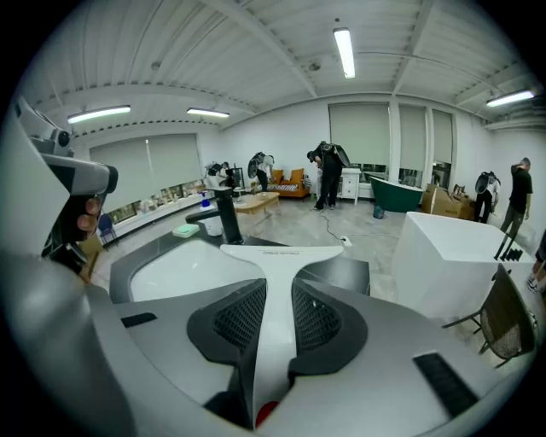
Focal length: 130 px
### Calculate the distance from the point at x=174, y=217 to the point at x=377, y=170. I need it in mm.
5979

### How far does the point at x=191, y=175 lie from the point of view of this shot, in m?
4.027

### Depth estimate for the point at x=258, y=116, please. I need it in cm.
355.9

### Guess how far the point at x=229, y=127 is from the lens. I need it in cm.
413.5

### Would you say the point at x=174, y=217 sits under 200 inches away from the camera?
Yes.

